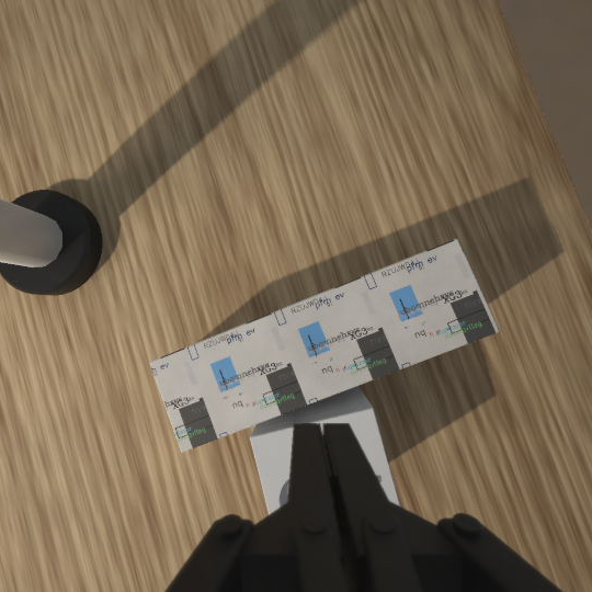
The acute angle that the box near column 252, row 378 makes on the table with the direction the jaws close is 21°.
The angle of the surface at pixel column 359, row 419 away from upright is 90°.
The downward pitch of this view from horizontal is 86°.
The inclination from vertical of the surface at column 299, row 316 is 90°.
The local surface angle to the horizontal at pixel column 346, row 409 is 89°.
